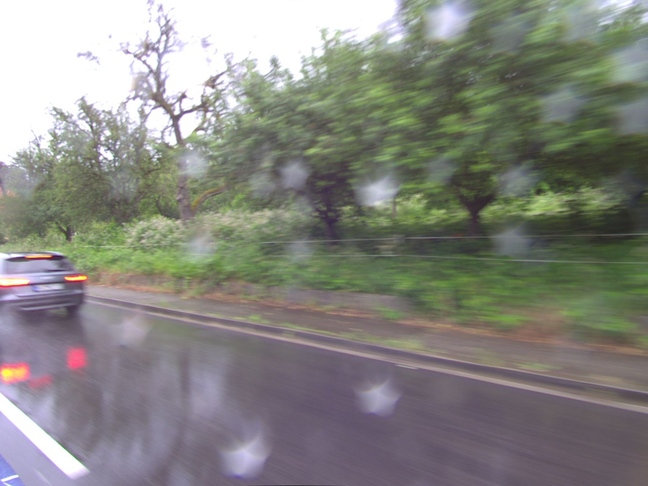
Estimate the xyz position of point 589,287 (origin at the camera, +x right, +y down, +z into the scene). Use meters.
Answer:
(3.91, 0.64, 6.25)

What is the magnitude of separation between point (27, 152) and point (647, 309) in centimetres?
3256

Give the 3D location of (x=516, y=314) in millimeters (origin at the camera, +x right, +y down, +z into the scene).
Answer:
(2763, 999, 6046)

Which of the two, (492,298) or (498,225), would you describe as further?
(498,225)

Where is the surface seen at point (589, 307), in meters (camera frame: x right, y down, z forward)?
(3.46, 0.81, 5.53)

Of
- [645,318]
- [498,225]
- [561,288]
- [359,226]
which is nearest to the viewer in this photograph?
[645,318]

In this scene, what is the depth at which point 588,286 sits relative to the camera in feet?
20.4

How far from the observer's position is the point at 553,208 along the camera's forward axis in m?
10.7

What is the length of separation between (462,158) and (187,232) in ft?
38.8

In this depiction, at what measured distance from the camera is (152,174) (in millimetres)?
22277

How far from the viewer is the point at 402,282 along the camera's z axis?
759 cm

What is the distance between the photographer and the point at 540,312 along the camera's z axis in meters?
6.01

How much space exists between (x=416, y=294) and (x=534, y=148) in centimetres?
500

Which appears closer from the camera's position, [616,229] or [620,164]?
[620,164]

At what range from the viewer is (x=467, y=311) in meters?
6.76

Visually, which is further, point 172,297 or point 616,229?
point 172,297

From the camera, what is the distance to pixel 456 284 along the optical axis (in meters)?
6.74

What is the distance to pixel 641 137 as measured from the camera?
28.4ft

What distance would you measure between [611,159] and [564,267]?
4.17 meters

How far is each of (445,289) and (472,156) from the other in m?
2.44

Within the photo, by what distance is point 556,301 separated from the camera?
6.25 metres

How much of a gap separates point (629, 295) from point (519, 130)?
8.51ft

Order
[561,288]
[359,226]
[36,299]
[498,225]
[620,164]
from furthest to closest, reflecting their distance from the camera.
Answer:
[359,226] > [498,225] > [620,164] > [36,299] > [561,288]
